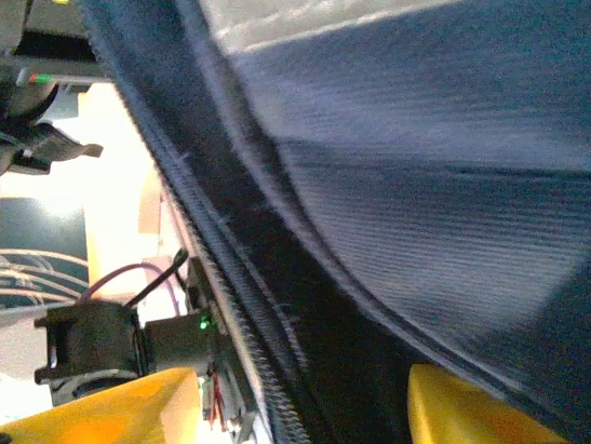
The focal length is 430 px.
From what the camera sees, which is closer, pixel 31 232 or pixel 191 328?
pixel 191 328

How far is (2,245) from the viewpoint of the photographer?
608 mm

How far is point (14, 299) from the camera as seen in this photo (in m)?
0.663

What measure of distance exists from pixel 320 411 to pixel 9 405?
12.99 inches

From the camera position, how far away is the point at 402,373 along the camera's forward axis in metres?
0.092

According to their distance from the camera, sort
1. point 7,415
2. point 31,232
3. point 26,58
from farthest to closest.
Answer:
point 31,232 > point 7,415 > point 26,58

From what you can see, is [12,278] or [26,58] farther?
[12,278]

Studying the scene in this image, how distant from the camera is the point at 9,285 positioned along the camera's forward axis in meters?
0.644

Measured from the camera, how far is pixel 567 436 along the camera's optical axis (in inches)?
2.42

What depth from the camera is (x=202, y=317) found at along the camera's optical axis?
41.9cm

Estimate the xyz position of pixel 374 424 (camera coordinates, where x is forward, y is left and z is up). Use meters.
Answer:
(0.092, -0.017, -0.044)

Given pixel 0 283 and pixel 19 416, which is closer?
pixel 19 416

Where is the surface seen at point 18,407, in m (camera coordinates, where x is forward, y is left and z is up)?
(0.316, 0.210, -0.141)

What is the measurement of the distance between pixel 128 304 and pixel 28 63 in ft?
1.056

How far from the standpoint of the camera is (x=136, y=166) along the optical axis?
0.630 metres

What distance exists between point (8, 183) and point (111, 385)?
36.9 centimetres

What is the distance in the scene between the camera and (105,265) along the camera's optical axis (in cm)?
70.3

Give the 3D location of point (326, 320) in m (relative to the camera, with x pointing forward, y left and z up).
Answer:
(0.090, -0.007, -0.021)

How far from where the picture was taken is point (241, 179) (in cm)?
8.0

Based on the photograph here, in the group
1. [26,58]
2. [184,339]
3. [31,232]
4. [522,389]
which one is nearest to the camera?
[522,389]

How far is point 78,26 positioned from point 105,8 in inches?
1.89

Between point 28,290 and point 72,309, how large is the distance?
1.238 ft

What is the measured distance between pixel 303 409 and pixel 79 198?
62.6cm
